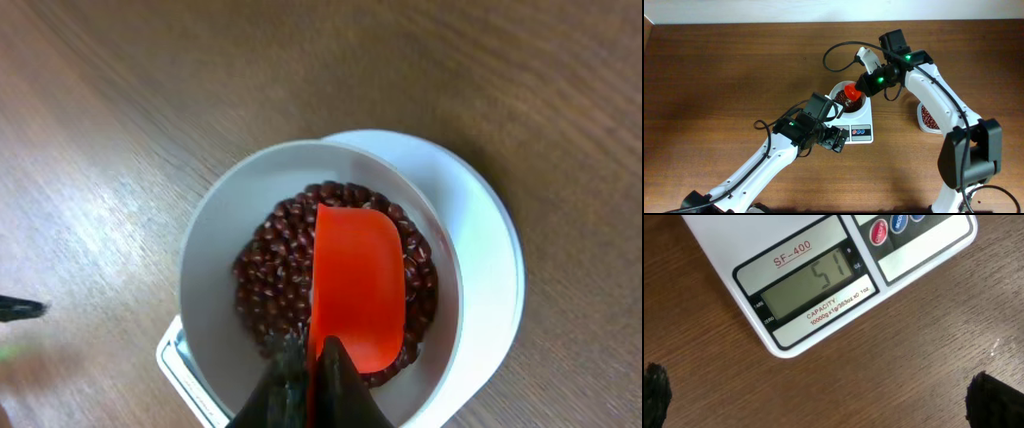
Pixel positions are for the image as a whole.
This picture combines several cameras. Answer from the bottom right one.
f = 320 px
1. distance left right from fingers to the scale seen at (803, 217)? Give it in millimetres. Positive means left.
+11
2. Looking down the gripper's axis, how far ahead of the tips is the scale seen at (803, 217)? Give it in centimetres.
10.0
